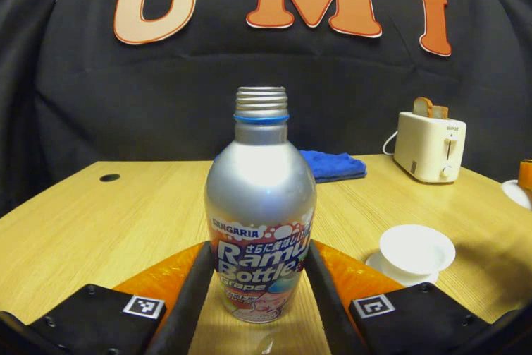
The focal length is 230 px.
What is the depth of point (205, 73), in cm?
50.8
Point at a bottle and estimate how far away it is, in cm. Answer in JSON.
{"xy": [258, 187], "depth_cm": 9.4}
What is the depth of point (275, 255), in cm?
9.8
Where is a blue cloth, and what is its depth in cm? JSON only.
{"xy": [334, 168], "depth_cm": 45.3}
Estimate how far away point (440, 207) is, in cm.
28.9
